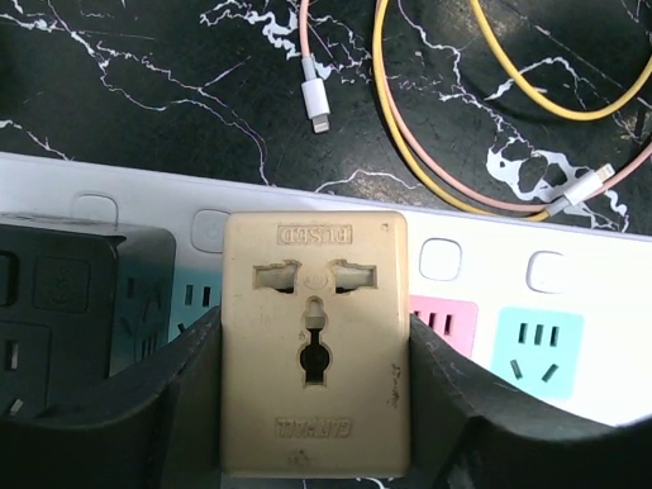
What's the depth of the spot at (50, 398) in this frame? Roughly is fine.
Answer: approximately 12 centimeters
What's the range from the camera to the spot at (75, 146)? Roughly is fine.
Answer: approximately 20 centimeters
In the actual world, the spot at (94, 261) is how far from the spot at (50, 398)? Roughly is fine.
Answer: approximately 4 centimeters
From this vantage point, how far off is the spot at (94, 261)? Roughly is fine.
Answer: approximately 12 centimeters
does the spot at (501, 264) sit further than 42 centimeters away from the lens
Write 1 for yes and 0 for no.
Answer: 0
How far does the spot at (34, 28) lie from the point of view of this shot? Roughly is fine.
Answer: approximately 20 centimeters
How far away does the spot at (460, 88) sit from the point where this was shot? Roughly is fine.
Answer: approximately 21 centimeters
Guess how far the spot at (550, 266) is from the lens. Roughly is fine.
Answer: approximately 18 centimeters
